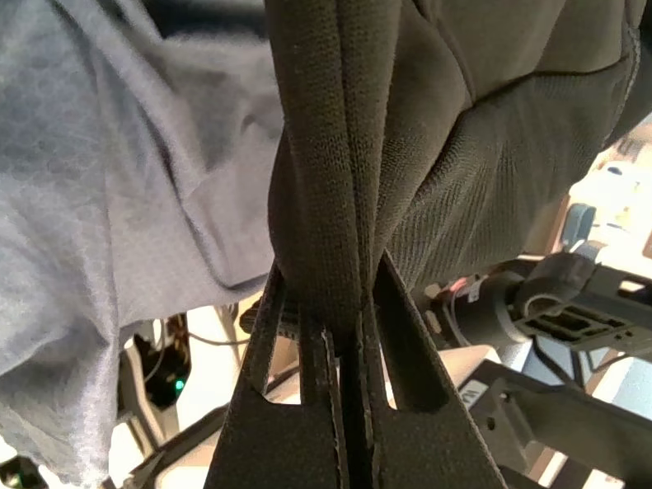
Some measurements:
The z-distance from the camera to the spot at pixel <127, 45> is twenty-one centimetres.
Of the spot at pixel <81, 317> and the spot at pixel <647, 315>, the one farther from the camera is the spot at pixel <647, 315>.
In the depth comparison of the spot at pixel <34, 218> and the spot at pixel <260, 105>, the closer one is the spot at pixel <34, 218>.
The estimated depth of the spot at pixel <256, 134> from the camera is thirty-one centimetres.
From the lens, the spot at pixel <145, 262> is about twenty-nine centimetres away.
